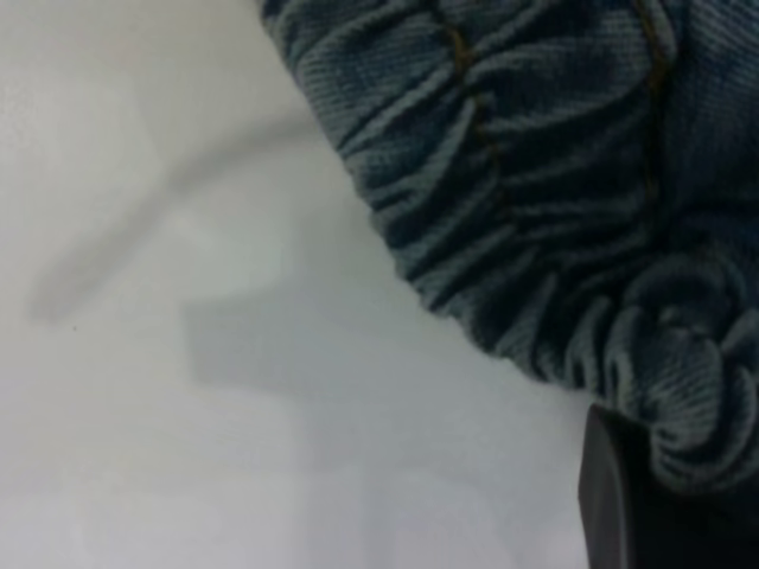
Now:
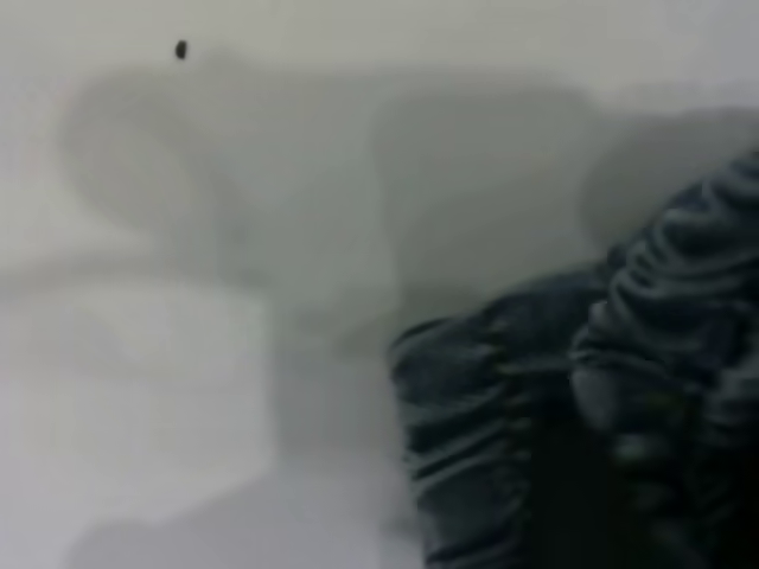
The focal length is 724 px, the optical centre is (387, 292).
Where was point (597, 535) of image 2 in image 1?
on the gripper
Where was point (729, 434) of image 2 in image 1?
on the gripper
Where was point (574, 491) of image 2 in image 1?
on the gripper
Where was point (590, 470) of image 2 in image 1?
on the gripper
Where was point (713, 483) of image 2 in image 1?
on the gripper
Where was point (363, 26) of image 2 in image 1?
out of view
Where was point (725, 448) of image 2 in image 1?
on the gripper
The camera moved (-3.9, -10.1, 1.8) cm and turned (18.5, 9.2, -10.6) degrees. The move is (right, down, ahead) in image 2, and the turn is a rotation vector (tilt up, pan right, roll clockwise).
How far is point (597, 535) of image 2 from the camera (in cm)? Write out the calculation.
Same point in image 1: it moves with the camera, so can't triangulate
Estimated depth ≈ 8.8 cm
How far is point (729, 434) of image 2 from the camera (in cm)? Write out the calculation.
Same point in image 1: it moves with the camera, so can't triangulate
Estimated depth ≈ 11.7 cm
